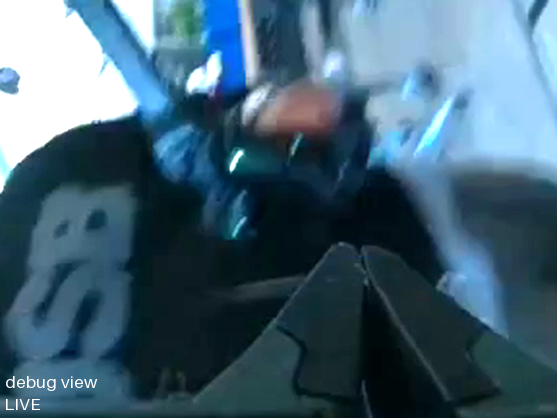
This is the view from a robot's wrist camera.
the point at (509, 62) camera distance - 8 feet.
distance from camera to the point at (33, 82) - 14 feet.
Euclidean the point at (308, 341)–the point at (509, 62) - 8 feet.
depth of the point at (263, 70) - 12 feet.
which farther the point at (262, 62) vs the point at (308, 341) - The point at (262, 62).
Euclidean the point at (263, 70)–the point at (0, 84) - 6 feet.
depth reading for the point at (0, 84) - 13 feet.
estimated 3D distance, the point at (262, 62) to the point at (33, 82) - 5 feet.
